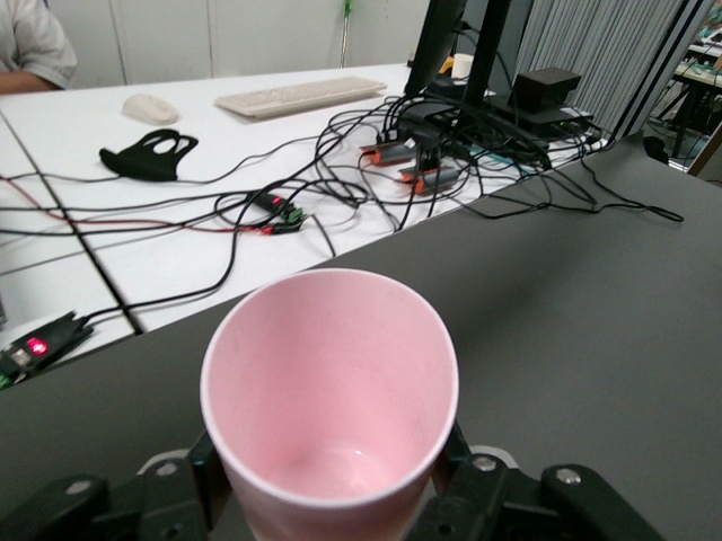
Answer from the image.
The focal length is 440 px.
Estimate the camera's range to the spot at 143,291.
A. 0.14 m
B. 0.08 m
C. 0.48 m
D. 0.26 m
C.
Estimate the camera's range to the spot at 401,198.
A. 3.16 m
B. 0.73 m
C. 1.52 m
B.
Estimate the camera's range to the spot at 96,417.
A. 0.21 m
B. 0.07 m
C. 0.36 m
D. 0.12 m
C.
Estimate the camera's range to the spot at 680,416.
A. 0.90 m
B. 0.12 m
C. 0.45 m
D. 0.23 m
C.
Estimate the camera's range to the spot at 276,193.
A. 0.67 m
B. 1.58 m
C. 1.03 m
A.
